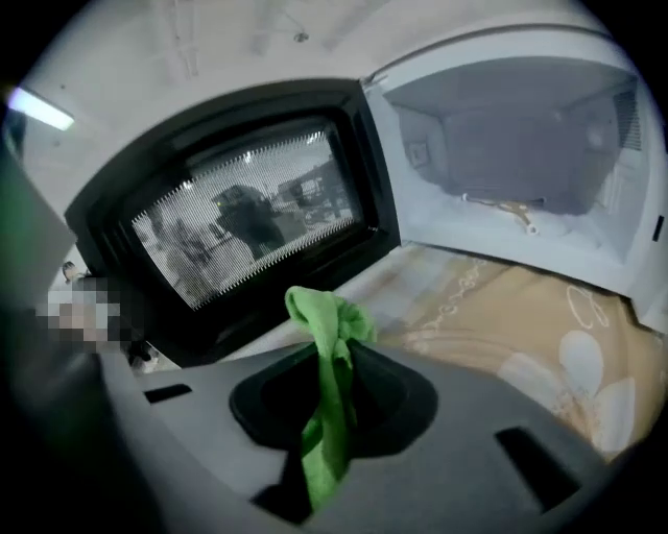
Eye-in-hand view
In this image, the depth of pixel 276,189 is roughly 14.7 centimeters.
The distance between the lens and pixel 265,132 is 11.7 centimeters.
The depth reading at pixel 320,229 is 18.1 centimeters.
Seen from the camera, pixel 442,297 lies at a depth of 14.2 centimeters.
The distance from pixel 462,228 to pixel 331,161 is 17.7 centimeters.
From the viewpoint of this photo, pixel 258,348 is 14.9 centimeters away.
